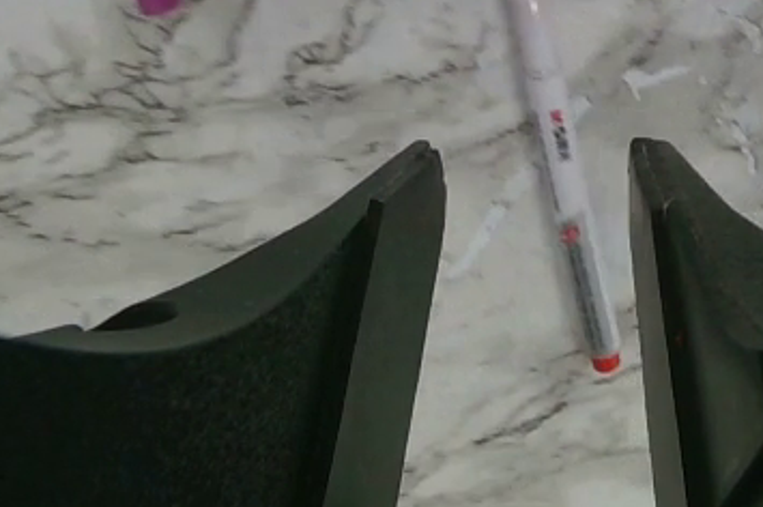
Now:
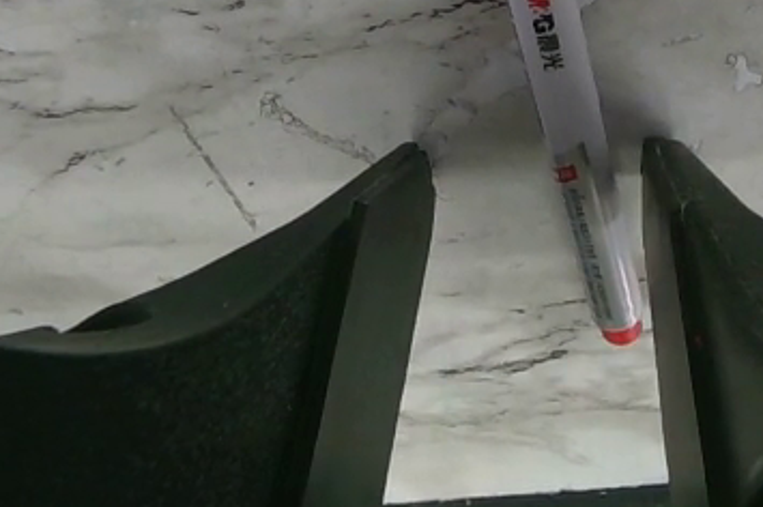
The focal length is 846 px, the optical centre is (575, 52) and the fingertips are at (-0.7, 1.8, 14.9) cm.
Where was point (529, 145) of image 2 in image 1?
[540, 226]
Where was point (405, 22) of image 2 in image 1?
[469, 150]
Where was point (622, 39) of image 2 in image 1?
[594, 144]
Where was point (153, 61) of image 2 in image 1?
[310, 197]
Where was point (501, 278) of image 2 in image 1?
[521, 341]
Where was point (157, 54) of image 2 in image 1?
[314, 192]
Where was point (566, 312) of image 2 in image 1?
[565, 364]
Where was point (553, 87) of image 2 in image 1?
[565, 172]
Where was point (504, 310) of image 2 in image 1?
[522, 371]
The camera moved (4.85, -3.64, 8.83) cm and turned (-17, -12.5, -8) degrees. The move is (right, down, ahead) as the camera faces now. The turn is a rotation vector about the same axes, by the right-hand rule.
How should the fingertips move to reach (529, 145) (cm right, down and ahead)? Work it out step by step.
Match in image 1: (540, 226)
Lens distortion: small
Without the rotation = (540, 226) rotated by (17, 12.5, 8) degrees = (720, -21)
Disparity in x = 720 - 529 = 191 px
Pixels from centre = 720 - 575 = 145 px
Depth = (focal length * move right - pixels from centre * move ahead) / disparity = (846 * 4.85 - 145 * 8.83) / 191 = (4103.1 - 1280.35) / 191 = 2822.75 / 191 = 14.8 cm
Right of the camera = (x - centre x) * depth / focal length = (529 - 575) * 14.8 / 846 = -0.8 cm
Down from the camera = (y - centre y) * depth / focal length = (145 - 52) * 14.8 / 846 = 1.6 cm
From the fingertips = (right, down, depth) - fingertips = (-0.8, 1.6, 14.8) - (-0.7, 1.8, 14.9) = (-0.1, -0.2, -0.1) cm
Would the fingertips close on that exact spot? yes
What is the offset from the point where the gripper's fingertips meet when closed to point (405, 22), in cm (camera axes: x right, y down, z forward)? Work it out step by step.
Match in image 1: (469, 150)
Lens distortion: small
Without the rotation = (469, 150) rotated by (17, 12.5, 8) degrees = (660, -106)
Disparity in x = 660 - 405 = 255 px
Pixels from centre = 660 - 575 = 85 px
Depth = (focal length * move right - pixels from centre * move ahead) / disparity = (846 * 4.85 - 85 * 8.83) / 255 = (4103.1 - 750.55) / 255 = 3352.55 / 255 = 13.1 cm
Right of the camera = (x - centre x) * depth / focal length = (405 - 575) * 13.1 / 846 = -2.6 cm
Down from the camera = (y - centre y) * depth / focal length = (22 - 52) * 13.1 / 846 = -0.5 cm
From the fingertips = (right, down, depth) - fingertips = (-2.6, -0.5, 13.1) - (-0.7, 1.8, 14.9) = (-1.9, -2.3, -1.8) cm
Would the fingertips close on that exact spot? no
